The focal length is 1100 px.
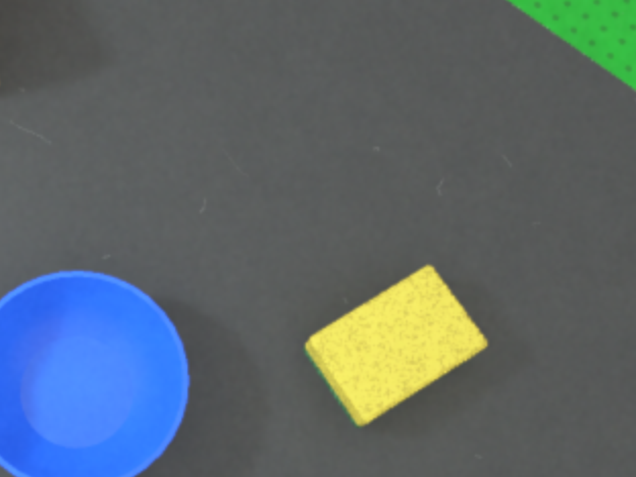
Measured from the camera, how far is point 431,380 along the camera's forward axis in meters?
0.636

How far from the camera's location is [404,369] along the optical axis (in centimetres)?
63.4

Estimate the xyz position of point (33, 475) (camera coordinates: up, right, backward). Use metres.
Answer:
(-0.126, -0.149, -0.564)

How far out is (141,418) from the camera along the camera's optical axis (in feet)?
1.997

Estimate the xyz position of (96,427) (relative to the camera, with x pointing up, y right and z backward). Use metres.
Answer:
(-0.107, -0.123, -0.608)

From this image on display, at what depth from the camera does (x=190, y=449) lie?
0.619 m

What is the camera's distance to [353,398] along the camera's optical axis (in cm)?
62.3

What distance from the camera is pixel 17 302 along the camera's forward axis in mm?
595

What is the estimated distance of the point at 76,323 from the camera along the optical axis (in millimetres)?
621

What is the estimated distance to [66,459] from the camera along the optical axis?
1.946 feet

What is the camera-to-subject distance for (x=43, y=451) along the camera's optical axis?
59.3 cm

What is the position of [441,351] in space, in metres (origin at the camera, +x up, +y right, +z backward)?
(-0.064, 0.068, -0.642)
